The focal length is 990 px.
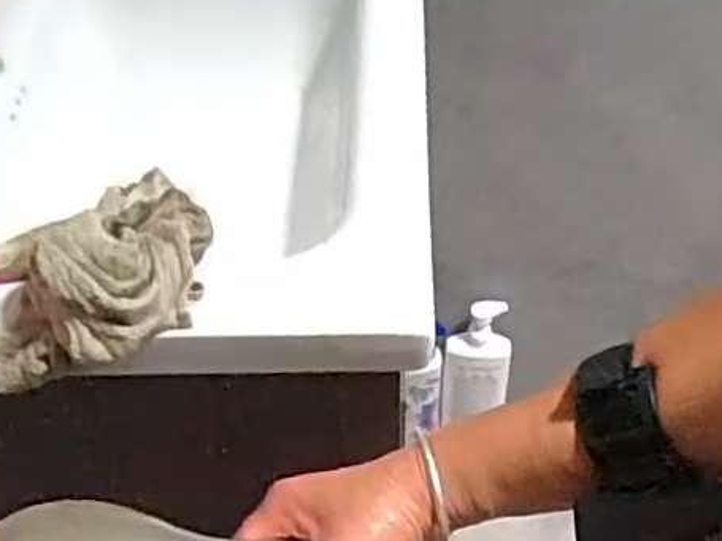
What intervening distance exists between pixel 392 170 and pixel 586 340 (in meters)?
0.654

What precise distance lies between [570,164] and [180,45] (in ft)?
1.606

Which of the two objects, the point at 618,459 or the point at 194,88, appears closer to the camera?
the point at 618,459

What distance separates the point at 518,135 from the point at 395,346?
625 millimetres

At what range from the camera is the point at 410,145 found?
0.939m

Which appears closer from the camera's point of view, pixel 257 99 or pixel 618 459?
pixel 618 459

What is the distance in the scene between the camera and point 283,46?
1.134 m

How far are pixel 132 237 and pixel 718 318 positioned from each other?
338 mm

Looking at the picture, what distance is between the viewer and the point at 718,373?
411mm

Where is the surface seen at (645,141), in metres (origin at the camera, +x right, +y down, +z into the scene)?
(0.352, -0.153, 1.251)

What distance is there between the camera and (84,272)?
0.575 metres

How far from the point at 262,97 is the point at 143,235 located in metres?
0.586

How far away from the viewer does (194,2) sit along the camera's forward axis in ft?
3.517

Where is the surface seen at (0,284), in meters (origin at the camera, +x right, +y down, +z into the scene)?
(-0.238, 0.012, 0.671)

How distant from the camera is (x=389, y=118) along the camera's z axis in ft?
3.226

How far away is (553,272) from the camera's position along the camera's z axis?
140.9cm

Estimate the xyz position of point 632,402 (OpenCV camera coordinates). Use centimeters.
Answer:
(11.8, 5.8, 42.4)

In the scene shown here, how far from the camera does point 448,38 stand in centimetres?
109.7

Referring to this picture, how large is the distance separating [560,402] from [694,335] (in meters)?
0.064

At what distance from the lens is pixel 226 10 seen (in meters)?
1.087
